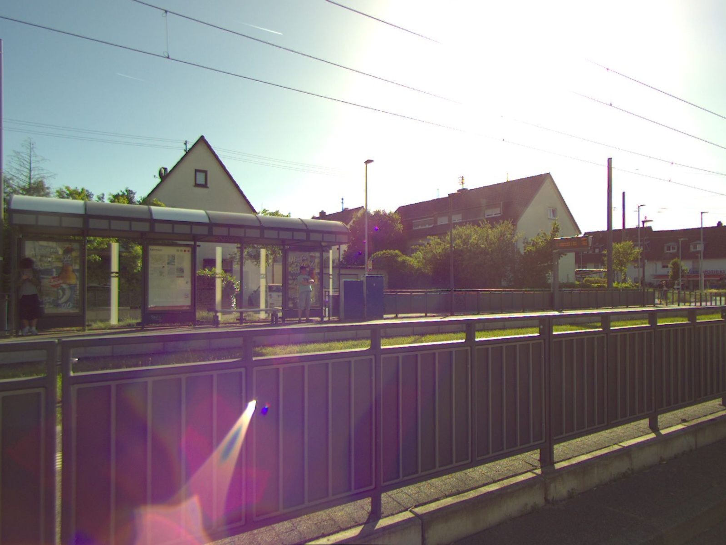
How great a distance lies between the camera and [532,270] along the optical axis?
3581 cm

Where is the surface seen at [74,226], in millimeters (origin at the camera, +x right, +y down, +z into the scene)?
(-7364, -1134, 11070)

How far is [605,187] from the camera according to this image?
3582cm

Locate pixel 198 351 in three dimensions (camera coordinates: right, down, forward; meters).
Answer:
(-3.22, 1.49, 8.57)

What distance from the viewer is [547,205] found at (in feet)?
151

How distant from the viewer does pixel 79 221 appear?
959cm

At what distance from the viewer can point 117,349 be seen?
30.1 ft

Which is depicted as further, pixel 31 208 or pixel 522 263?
pixel 522 263

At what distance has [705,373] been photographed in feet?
14.8

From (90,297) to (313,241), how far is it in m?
11.5

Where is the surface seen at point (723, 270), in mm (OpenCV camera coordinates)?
(56536, -262, 73127)

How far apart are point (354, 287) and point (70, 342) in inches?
341

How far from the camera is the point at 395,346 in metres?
9.46

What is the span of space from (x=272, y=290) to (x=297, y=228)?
42.0ft

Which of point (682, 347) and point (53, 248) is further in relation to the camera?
point (53, 248)

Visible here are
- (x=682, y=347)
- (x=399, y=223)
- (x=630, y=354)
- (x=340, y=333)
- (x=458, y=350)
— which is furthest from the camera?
(x=399, y=223)

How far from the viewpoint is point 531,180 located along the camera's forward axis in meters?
45.0

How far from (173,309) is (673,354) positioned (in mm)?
11435

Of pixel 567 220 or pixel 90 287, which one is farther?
pixel 567 220

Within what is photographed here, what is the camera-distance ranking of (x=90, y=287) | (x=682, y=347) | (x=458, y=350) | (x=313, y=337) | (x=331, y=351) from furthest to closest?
(x=90, y=287), (x=313, y=337), (x=458, y=350), (x=331, y=351), (x=682, y=347)

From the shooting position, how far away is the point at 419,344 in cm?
998

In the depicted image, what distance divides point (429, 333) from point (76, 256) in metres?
9.22

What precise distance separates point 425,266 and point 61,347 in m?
28.3
